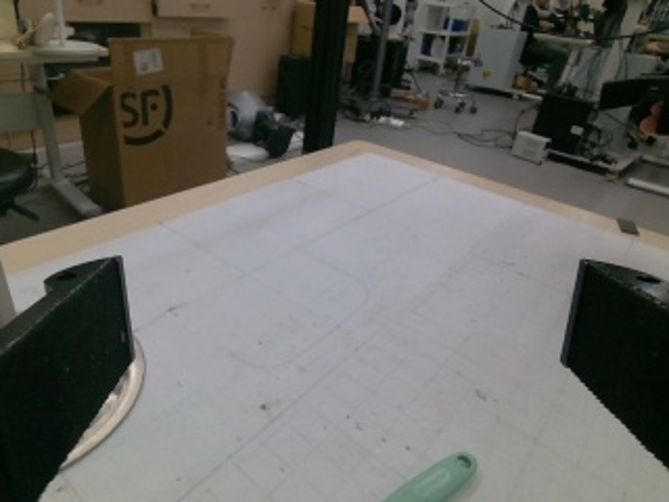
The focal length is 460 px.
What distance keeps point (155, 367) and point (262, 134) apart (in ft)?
8.09

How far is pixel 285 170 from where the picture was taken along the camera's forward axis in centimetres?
65.6

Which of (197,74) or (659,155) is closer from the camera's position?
(197,74)

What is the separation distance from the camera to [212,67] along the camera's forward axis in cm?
181.3

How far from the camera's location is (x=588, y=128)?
3052 mm

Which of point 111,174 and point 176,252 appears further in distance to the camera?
point 111,174

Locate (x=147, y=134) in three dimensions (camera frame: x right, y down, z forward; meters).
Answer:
(-0.714, -0.442, 1.677)

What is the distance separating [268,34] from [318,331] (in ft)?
11.17

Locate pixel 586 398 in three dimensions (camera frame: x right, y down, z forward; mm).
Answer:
(174, 102, 326)

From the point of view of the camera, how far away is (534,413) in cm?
30.8

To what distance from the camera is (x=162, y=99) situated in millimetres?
1677

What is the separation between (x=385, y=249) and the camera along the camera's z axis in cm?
47.8

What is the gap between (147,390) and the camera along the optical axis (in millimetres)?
277

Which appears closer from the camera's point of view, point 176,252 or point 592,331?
point 592,331

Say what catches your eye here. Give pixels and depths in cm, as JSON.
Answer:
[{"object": "teal handle", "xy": [431, 482], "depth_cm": 25.3}]

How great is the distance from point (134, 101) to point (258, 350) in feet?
5.09

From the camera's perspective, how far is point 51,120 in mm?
1745

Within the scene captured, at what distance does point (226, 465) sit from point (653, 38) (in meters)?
4.10
